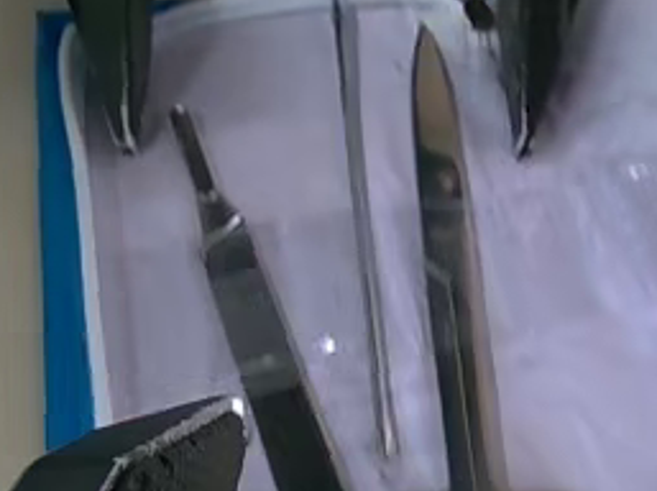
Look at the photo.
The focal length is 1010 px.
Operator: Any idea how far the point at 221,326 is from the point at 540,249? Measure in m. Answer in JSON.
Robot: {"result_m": 0.058}
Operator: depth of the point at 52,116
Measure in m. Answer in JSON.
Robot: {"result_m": 0.203}
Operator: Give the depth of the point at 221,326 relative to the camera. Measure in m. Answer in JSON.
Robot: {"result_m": 0.171}
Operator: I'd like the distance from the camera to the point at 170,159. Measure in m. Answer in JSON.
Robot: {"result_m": 0.193}
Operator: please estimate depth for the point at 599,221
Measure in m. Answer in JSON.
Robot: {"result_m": 0.184}
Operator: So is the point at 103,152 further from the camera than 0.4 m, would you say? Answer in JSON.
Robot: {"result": false}
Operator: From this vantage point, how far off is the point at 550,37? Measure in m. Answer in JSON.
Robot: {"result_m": 0.193}
